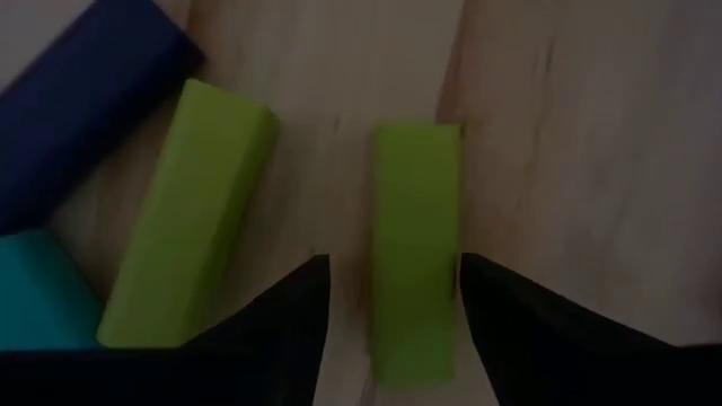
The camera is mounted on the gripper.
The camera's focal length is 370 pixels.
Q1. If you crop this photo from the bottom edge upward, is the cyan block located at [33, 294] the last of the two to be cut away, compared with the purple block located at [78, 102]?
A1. no

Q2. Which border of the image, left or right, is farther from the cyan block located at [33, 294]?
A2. right

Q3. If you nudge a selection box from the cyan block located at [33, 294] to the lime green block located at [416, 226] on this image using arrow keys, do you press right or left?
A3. right

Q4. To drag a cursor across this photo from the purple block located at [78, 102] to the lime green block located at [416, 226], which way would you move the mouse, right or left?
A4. right

